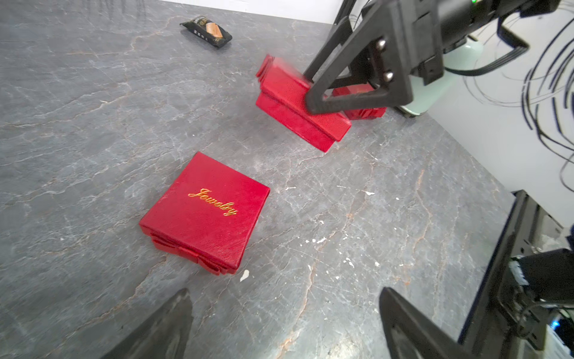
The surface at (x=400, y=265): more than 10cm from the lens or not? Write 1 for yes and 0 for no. 1
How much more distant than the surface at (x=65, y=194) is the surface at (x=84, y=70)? 7.5cm, approximately.
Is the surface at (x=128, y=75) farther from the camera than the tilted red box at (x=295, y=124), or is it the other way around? The surface at (x=128, y=75) is more distant.
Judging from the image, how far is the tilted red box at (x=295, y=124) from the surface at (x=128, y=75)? approx 25.9cm
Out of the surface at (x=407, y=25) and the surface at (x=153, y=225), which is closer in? The closer one is the surface at (x=407, y=25).
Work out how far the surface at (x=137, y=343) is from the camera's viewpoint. Around 6.3cm.
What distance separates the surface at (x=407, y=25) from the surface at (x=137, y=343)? roughly 19.8cm
